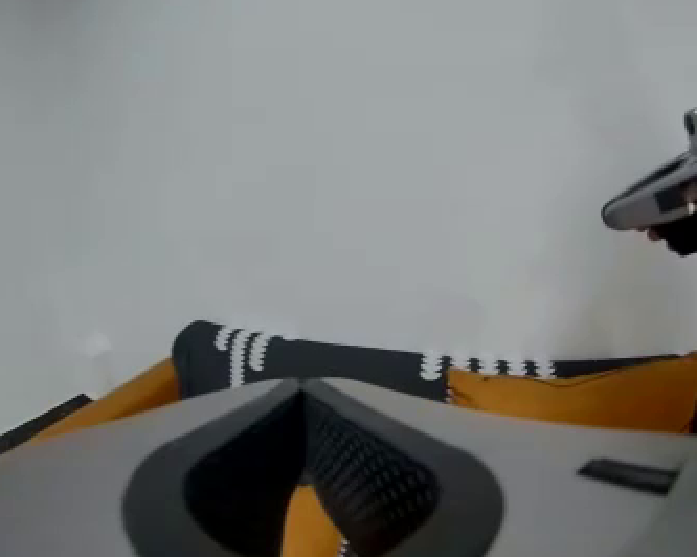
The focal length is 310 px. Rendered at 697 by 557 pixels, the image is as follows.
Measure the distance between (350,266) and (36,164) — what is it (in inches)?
54.65

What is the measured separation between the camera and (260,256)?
80.5 centimetres

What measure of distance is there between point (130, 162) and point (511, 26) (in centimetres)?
112.7

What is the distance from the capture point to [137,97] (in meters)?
0.75

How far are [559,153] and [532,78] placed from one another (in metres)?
0.16

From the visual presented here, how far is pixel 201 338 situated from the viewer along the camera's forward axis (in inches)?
34.84

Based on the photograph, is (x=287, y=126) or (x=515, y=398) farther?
(x=287, y=126)

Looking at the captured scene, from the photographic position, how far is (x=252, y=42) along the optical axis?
638mm

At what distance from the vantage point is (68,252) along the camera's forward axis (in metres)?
1.02

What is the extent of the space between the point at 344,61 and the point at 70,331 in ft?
5.13

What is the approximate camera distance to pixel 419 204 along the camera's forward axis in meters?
0.68

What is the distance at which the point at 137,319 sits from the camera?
995mm

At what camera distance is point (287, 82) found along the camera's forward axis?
0.66 metres

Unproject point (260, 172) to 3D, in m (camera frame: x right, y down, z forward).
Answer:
(-0.217, -0.266, 0.739)

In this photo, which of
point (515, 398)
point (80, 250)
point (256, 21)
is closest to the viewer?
point (515, 398)

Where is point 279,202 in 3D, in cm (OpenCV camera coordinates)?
(-16.9, -18.9, 75.0)

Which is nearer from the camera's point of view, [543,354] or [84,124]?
[543,354]

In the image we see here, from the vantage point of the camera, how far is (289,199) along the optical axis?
74.2 centimetres

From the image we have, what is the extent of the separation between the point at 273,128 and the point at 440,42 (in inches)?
17.09

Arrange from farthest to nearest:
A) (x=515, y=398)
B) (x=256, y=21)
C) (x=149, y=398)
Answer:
(x=149, y=398) → (x=256, y=21) → (x=515, y=398)

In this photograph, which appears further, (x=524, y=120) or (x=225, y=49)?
(x=225, y=49)

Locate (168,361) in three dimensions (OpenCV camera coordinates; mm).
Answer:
(-558, 284, 899)

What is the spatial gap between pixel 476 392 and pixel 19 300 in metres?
1.59
